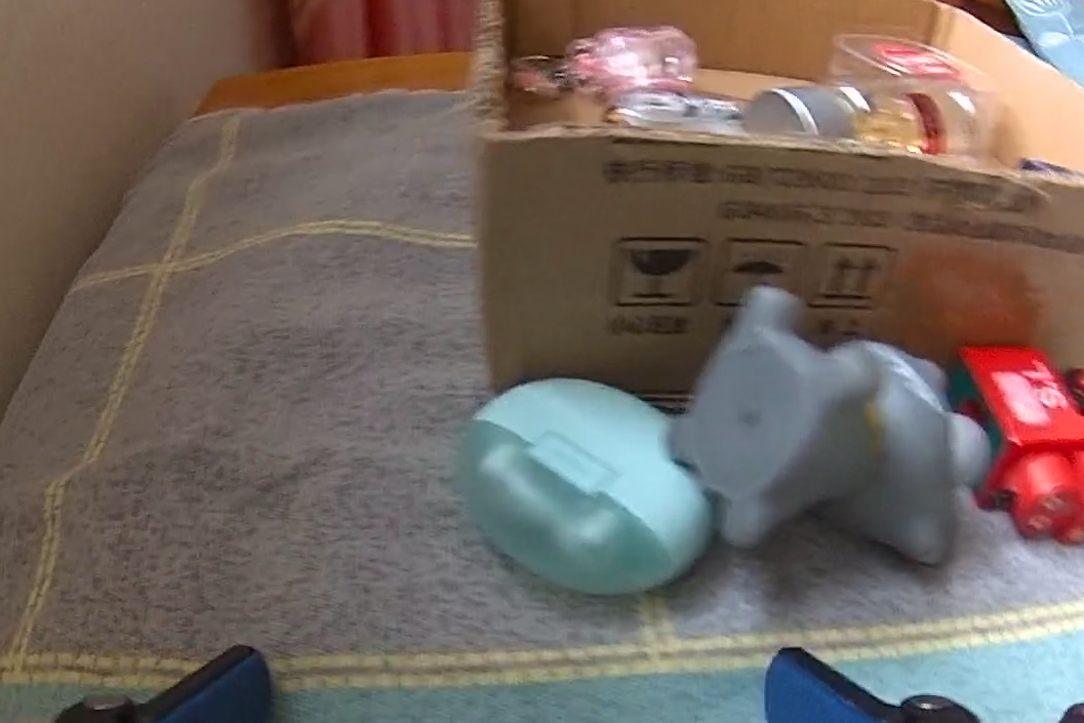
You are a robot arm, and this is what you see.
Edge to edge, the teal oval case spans 4.4 centimeters.
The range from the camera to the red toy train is 15.9 centimeters.
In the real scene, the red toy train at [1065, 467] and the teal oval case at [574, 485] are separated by 12.8 centimeters, point to point.
